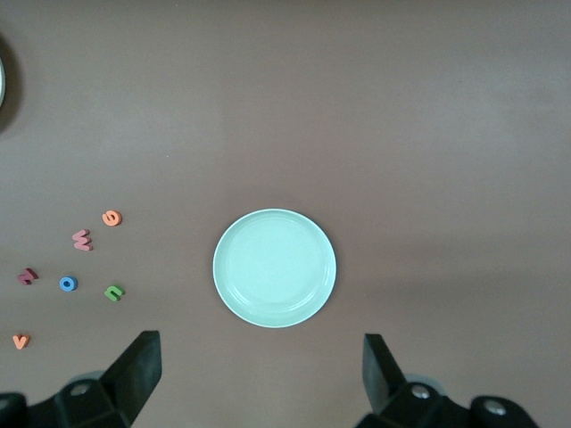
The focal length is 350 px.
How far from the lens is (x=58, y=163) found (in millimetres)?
562

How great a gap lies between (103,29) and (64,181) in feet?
0.818

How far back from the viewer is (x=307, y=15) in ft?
1.731

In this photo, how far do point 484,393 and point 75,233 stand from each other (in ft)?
2.505

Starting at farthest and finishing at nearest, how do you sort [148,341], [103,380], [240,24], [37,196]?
[37,196] > [240,24] > [148,341] > [103,380]

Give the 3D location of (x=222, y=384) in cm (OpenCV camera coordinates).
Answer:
(-11.6, 30.2, 61.1)

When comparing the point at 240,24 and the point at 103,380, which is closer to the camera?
the point at 103,380

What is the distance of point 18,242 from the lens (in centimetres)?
58.0

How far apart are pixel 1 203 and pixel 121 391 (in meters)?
0.627

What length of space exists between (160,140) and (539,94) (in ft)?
1.991

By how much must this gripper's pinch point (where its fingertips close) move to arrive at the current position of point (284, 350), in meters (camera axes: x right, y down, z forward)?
(0.005, 0.177, 0.437)

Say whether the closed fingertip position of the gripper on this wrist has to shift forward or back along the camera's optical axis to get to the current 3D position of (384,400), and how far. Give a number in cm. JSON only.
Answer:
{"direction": "back", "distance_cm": 4.7}

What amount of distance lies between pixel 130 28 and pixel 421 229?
56.3cm

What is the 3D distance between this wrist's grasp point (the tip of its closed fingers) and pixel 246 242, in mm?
412

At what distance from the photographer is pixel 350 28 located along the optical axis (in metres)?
0.530

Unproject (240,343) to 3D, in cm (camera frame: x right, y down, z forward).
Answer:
(-8.2, 22.4, 60.0)

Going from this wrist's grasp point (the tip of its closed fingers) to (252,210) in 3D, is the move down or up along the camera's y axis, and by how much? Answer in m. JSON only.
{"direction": "up", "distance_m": 0.067}

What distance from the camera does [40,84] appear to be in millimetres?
545

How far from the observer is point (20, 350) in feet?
1.990

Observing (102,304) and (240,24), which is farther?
(102,304)

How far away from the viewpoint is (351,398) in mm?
611

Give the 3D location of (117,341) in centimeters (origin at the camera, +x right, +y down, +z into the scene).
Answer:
(-30.0, 22.1, 60.3)

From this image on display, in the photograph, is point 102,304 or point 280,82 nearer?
point 280,82

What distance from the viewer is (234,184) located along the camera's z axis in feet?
1.848

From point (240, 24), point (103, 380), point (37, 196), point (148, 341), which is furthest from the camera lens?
point (37, 196)

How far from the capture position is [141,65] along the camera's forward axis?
0.540 m

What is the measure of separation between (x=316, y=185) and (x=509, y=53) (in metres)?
0.363
